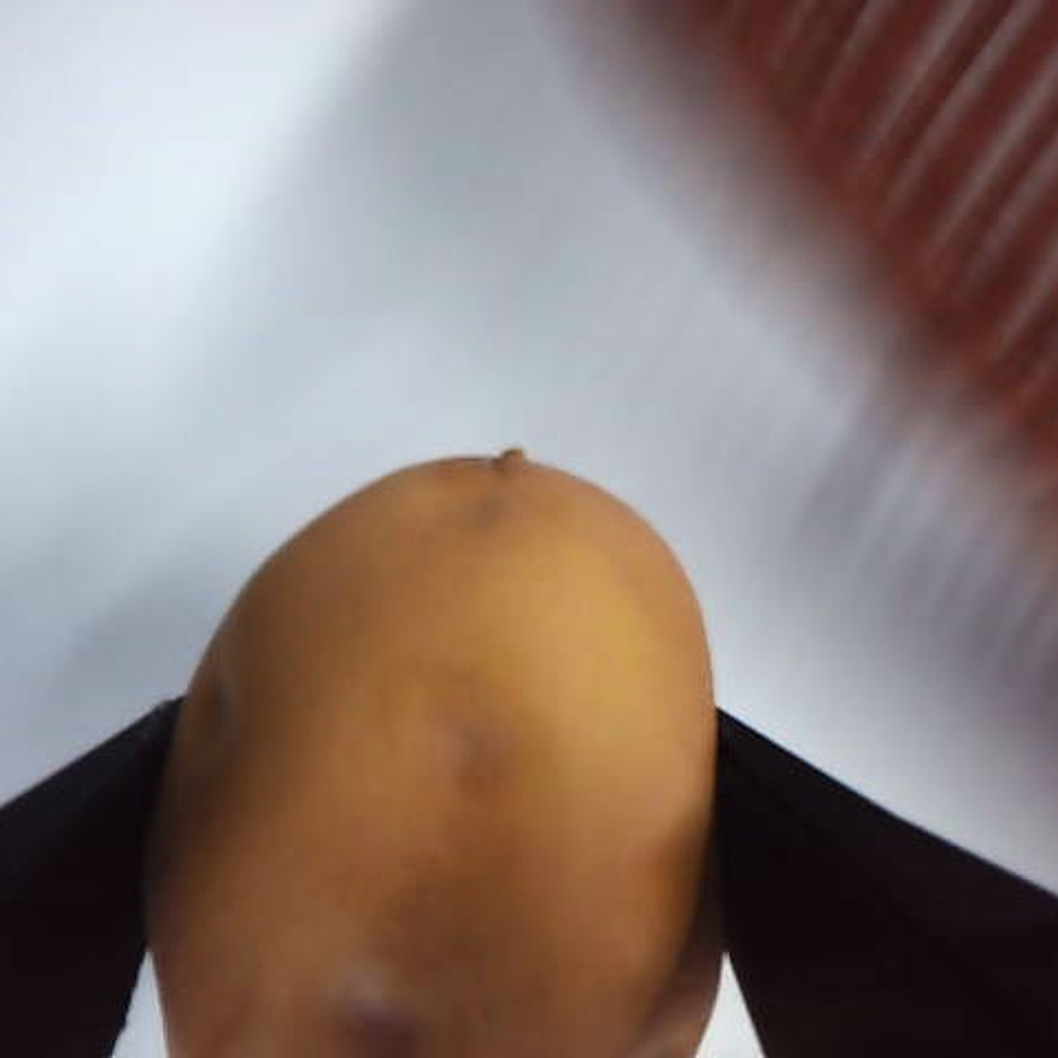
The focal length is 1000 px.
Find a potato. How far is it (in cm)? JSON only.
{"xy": [433, 816], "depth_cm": 8.9}
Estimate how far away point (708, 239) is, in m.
0.28
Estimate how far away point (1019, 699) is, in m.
0.28
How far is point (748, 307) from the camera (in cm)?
28.1
